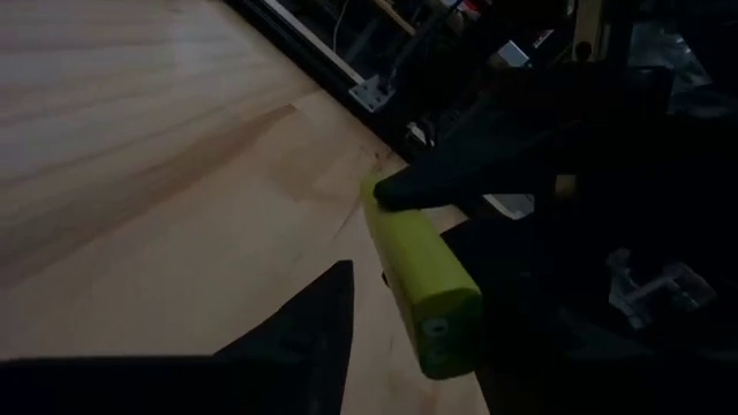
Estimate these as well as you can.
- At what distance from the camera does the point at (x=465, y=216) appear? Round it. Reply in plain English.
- The point at (x=465, y=216) lies at roughly 60 centimetres from the camera.
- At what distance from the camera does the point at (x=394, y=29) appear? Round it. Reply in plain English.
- The point at (x=394, y=29) lies at roughly 261 centimetres from the camera.
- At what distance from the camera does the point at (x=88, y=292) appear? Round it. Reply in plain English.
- The point at (x=88, y=292) lies at roughly 19 centimetres from the camera.
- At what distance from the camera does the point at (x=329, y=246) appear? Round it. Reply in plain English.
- The point at (x=329, y=246) lies at roughly 33 centimetres from the camera.
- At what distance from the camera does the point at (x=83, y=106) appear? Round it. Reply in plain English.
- The point at (x=83, y=106) lies at roughly 26 centimetres from the camera.
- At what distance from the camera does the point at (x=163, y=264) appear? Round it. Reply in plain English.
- The point at (x=163, y=264) lies at roughly 22 centimetres from the camera.
